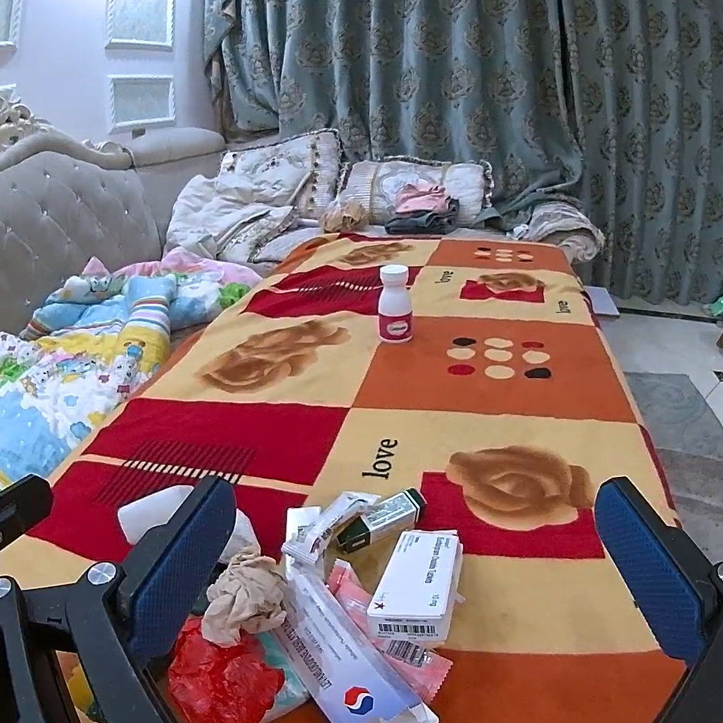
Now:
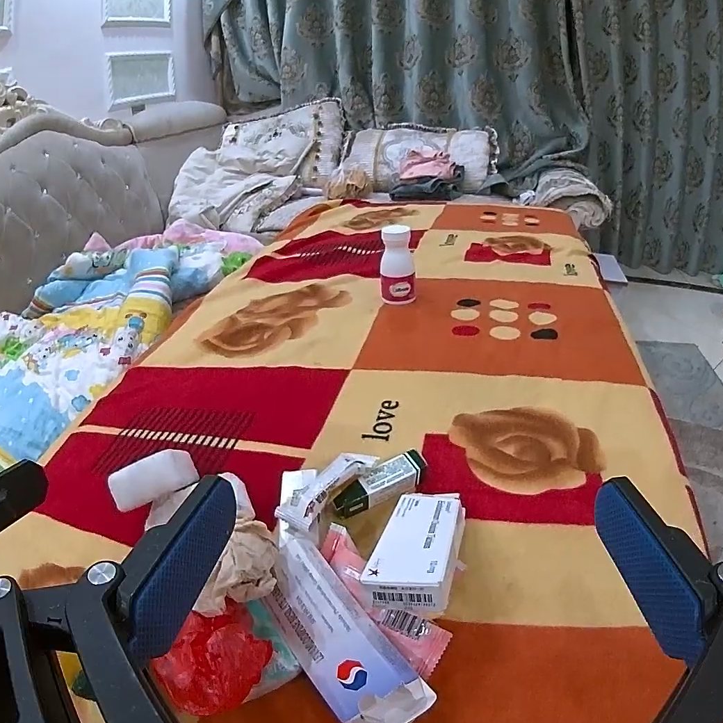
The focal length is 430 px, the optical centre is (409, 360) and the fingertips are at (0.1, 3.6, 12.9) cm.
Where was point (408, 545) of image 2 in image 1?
[410, 580]
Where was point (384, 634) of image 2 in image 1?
[388, 662]
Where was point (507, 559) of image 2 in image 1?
[503, 592]
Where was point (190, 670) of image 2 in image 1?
[209, 697]
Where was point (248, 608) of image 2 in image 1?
[259, 639]
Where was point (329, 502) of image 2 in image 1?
[333, 539]
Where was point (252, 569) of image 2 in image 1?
[264, 602]
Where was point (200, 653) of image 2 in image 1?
[217, 681]
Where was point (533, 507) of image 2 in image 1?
[528, 542]
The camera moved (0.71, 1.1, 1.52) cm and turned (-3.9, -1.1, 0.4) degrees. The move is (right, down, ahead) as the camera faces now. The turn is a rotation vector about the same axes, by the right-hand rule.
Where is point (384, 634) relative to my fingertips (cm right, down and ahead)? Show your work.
Match in image 1: (388, 662)
Lens distortion: large, but it has little effect on this depth
Without the rotation = (388, 662) rotated by (3.9, 1.1, -0.4) degrees = (399, 620)
Parallax in x = 399 - 384 = 15 px
Pixels from centre = 399 - 409 = -10 px
Depth = (focal length * move right - pixels from centre * move ahead) / parallax = (430 * 0.71 - (-10) * 1.52) / 15 = (305.3 - (-15.2)) / 15 = 320.5 / 15 = 21.4 cm
Right of the camera: about -1.4 cm
Down from the camera: about 16.0 cm
Offset = (right, down, depth) - fingertips = (-1.4, 16.0, 21.4) - (0.1, 3.6, 12.9) = (-1.5, 12.4, 8.5) cm
Between the fingers? no
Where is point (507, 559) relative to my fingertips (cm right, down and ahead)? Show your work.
Match in image 1: (503, 592)
Lens distortion: too large to triangulate
Depth: about 26.8 cm
Right of the camera: about 6.8 cm
Down from the camera: about 13.8 cm
Offset = (right, down, depth) - fingertips = (6.8, 13.8, 26.8) - (0.1, 3.6, 12.9) = (6.7, 10.2, 13.9) cm
Between the fingers? no
